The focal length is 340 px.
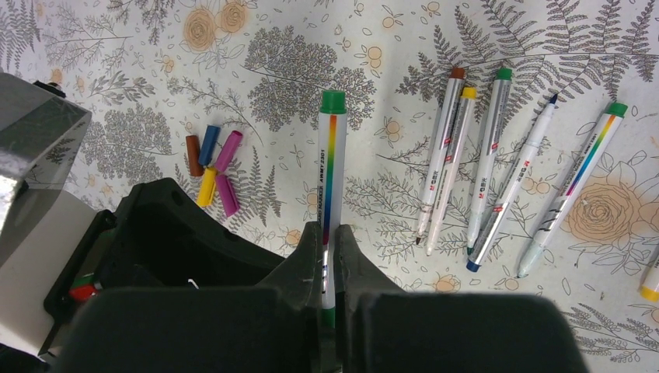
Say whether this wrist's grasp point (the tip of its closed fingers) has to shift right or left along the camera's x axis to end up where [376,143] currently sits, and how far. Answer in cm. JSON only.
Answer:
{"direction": "right", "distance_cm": 3.6}

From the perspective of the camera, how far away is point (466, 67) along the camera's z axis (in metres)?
0.24

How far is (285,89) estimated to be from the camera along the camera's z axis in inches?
11.70

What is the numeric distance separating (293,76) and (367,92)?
0.07 m

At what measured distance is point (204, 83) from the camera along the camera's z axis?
12.97 inches

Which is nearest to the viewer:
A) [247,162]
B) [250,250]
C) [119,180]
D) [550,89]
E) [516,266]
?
[250,250]

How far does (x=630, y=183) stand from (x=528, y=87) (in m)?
0.09

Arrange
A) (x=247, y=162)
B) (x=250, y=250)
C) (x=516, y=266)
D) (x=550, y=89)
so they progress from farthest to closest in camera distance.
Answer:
(x=247, y=162) → (x=516, y=266) → (x=550, y=89) → (x=250, y=250)

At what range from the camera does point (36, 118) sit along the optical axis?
0.290ft

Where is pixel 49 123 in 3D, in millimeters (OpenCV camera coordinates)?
(-77, -18, 90)

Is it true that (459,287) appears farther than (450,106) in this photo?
Yes

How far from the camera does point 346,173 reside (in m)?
0.29

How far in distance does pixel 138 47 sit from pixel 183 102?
0.273 feet

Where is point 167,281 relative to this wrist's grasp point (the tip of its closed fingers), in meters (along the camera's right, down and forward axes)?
(-0.075, 0.023, 0.003)

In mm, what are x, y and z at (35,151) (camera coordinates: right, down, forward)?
(-75, -10, 83)

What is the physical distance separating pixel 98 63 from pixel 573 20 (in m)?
0.46

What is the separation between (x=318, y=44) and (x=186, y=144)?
17.4 cm

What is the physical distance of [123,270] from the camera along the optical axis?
5.03 inches

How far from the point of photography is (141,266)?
138 mm

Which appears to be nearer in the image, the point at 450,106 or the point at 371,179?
the point at 450,106

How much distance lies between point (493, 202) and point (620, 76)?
108 millimetres

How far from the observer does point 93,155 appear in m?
0.41

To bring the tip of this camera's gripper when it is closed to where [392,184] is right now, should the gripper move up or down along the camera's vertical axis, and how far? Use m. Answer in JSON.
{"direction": "up", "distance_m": 0.023}

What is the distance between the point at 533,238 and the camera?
24.1 cm

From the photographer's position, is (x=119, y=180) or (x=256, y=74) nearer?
(x=256, y=74)

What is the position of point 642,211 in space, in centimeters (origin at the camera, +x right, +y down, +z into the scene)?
(20.0, 1.4, 21.4)

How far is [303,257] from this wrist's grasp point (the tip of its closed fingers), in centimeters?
4.9
